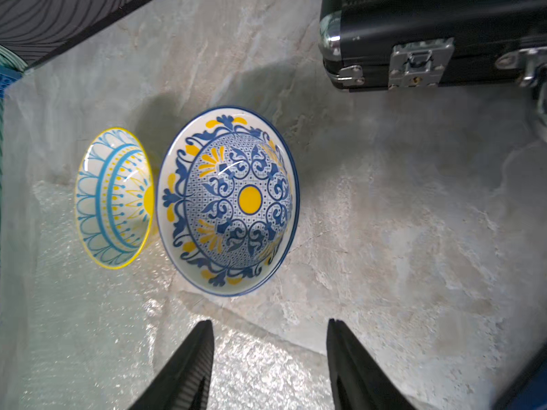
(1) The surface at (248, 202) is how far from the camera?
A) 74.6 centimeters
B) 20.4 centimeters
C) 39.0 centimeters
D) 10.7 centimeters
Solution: B) 20.4 centimeters
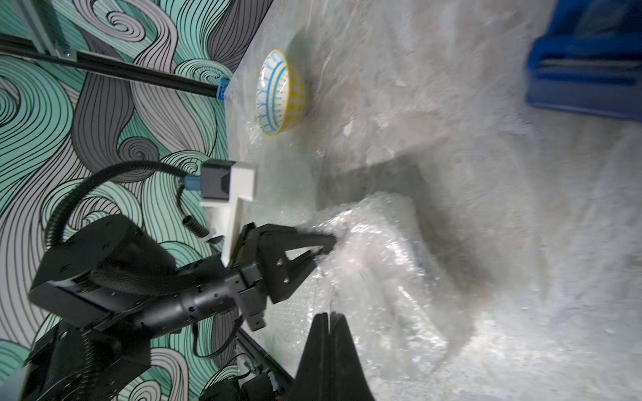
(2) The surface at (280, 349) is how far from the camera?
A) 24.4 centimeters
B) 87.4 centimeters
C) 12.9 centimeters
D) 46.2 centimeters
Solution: D) 46.2 centimeters
